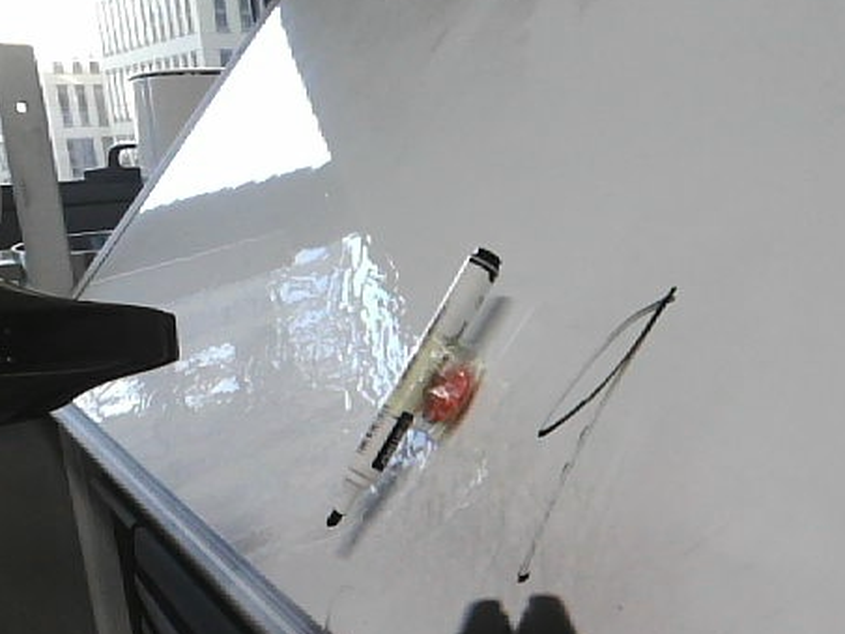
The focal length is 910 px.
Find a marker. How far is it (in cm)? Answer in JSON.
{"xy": [477, 275], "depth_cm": 40.1}
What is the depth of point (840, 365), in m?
0.28
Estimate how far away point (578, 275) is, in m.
0.39
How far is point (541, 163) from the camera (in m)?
0.45
